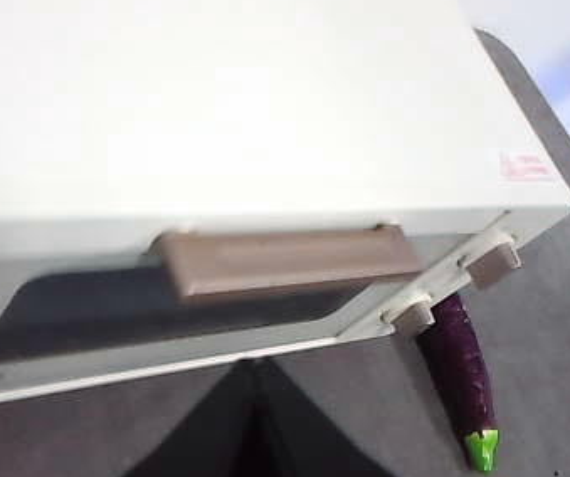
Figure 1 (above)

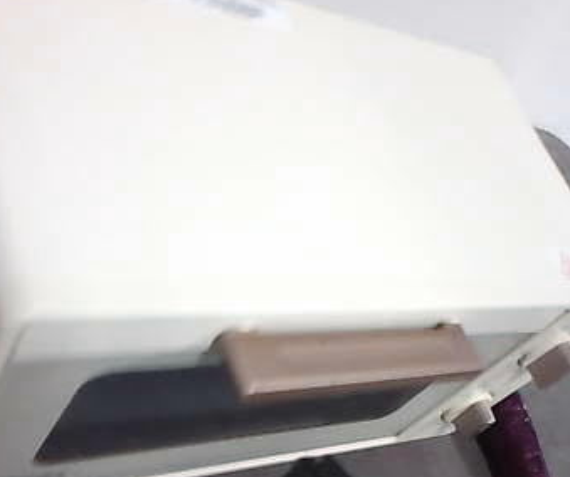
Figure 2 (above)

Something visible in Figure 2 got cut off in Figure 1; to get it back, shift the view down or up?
up
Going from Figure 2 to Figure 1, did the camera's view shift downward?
yes
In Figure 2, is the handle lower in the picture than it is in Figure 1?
yes
